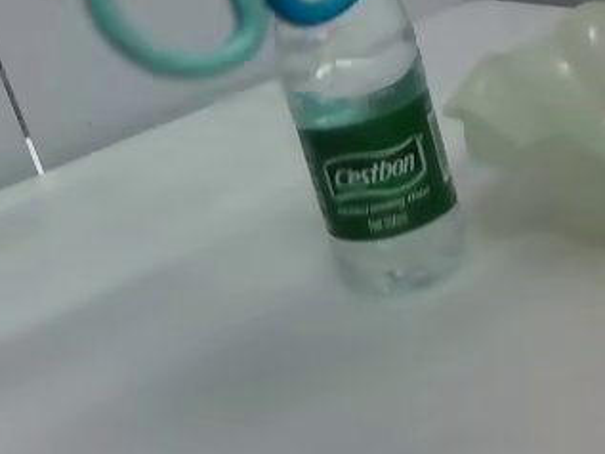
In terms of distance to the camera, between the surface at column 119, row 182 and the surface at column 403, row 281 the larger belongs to the surface at column 119, row 182.
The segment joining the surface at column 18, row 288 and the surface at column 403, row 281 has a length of 0.253 m.
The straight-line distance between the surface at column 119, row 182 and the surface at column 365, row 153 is 0.337 m.
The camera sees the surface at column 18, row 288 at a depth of 0.652 m.
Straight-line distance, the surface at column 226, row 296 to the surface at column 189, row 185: 0.182 m.
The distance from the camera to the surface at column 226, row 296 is 0.561 m.
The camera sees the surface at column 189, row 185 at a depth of 0.729 m.
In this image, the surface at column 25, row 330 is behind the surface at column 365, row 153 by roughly 0.112 m.
